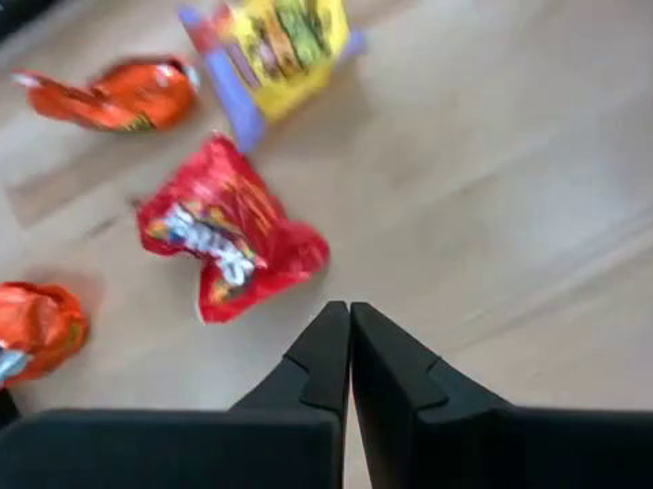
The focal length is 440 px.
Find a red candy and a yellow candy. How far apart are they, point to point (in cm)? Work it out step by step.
Red candy: at (230, 243), depth ~ 20.4 cm
Yellow candy: at (275, 33), depth ~ 20.2 cm
Difference in the image plane ~ 9.9 cm
Depth difference = 20.4 - 20.2 = 0.2 cm
Total distance = sqrt(difference in the image plane**2 + depth difference**2) = sqrt(9.9**2 + 0.2**2) = 9.9 cm
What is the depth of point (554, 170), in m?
0.20
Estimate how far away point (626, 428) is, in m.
0.04
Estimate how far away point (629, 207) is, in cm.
19.9
